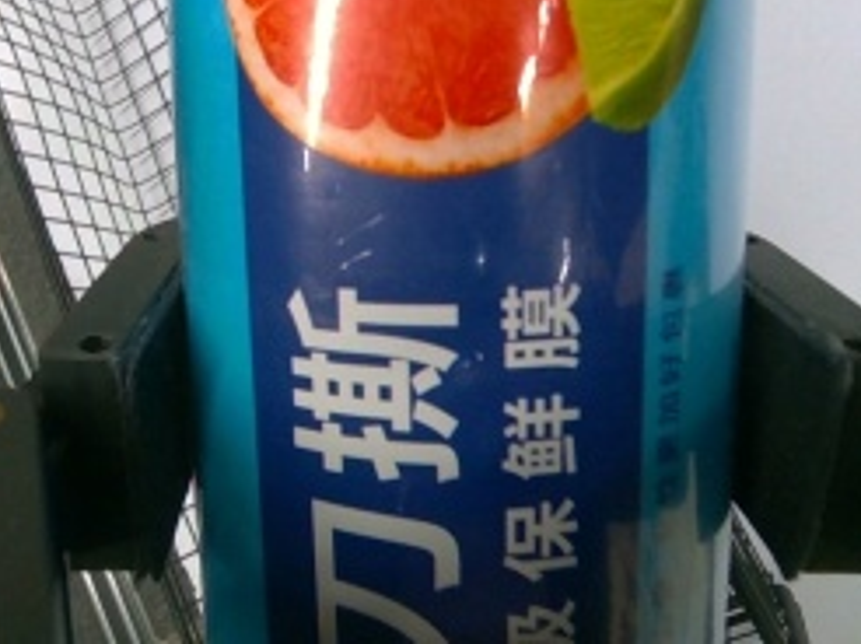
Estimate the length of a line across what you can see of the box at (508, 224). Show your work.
True span ≈ 5.2 cm
Opposite edges: (183, 224), (740, 224)
Span in the image = 740 − 183 = 557 px
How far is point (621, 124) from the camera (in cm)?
6.1
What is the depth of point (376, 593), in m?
0.066
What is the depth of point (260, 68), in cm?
6.4
